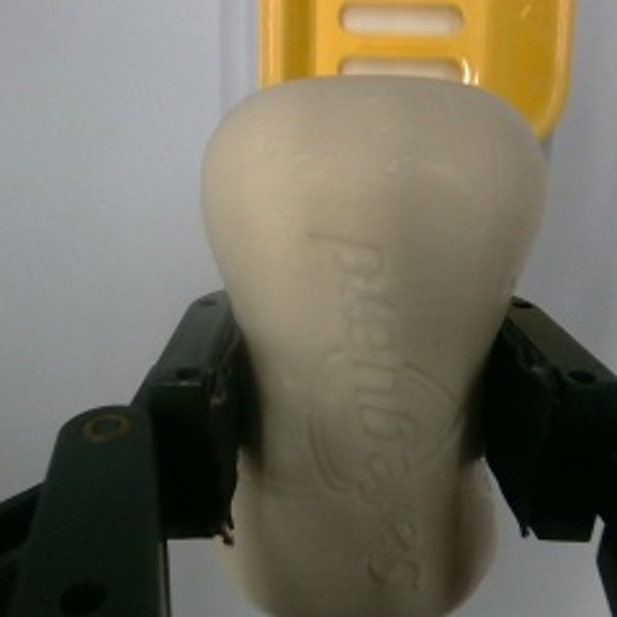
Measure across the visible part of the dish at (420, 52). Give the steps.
Actual size ≈ 9.3 cm
Edge pixels: (258, 70), (569, 70)
Size in the image = 569 - 258 = 311 px
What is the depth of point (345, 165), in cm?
6.4
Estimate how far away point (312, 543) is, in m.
0.079
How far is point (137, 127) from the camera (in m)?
0.197
